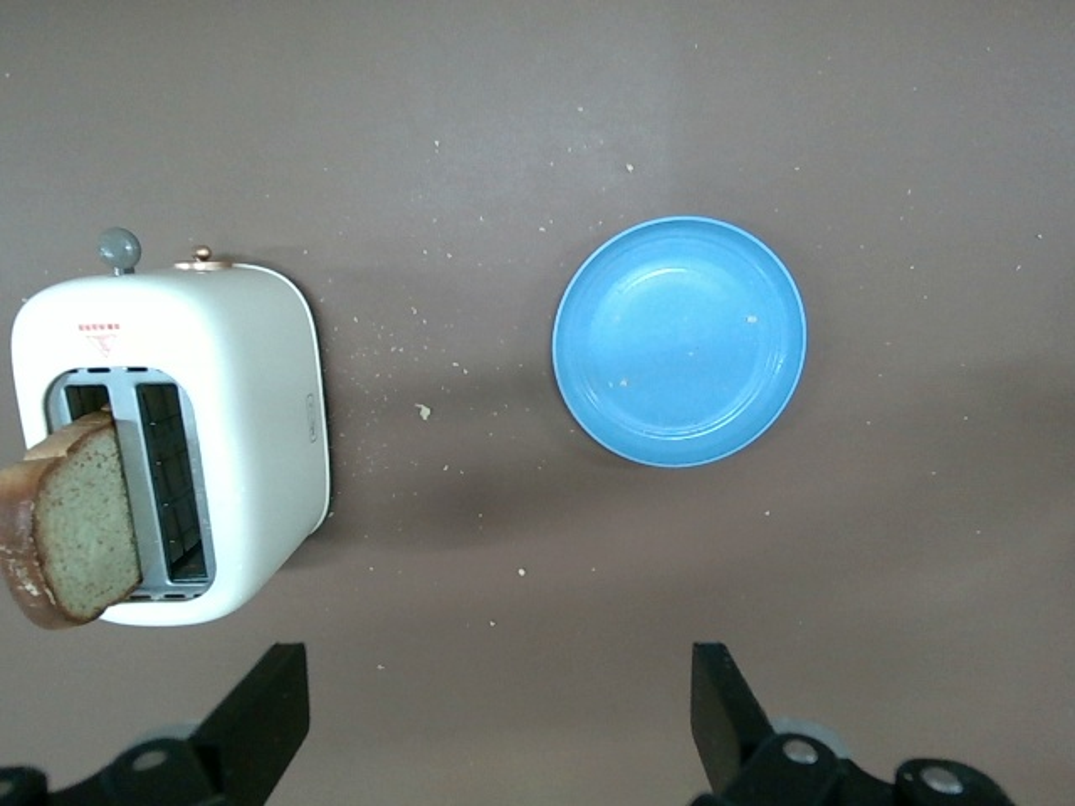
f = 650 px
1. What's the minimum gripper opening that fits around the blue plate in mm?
198 mm.
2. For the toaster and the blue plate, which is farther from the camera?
The blue plate.
